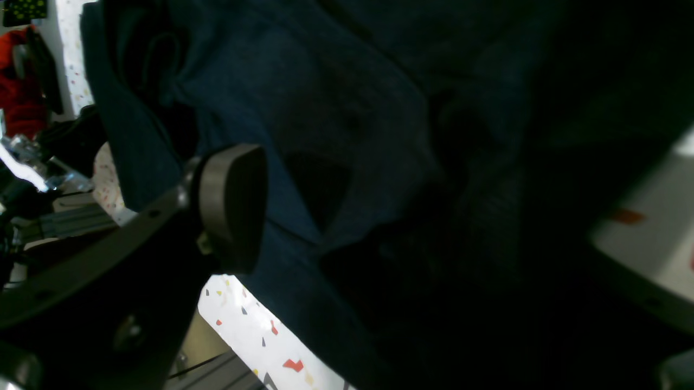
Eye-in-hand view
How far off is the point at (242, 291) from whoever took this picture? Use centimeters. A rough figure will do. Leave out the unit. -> 23
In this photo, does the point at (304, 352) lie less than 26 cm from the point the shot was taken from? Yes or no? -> yes
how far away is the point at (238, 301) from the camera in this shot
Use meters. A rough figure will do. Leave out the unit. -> 0.25
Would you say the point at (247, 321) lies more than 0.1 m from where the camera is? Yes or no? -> yes
